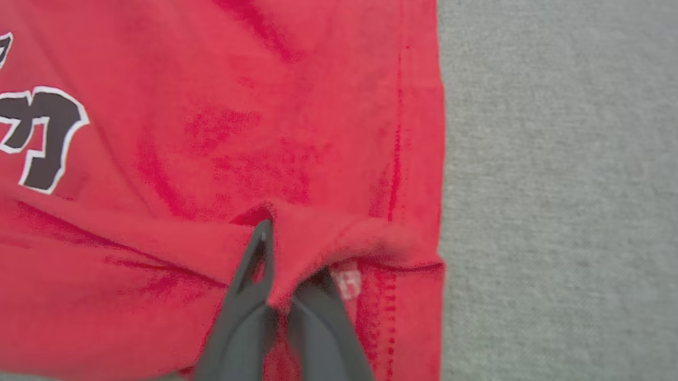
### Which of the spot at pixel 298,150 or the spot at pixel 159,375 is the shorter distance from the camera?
spot at pixel 159,375

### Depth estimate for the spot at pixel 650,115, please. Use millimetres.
165

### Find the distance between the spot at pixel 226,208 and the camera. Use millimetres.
129

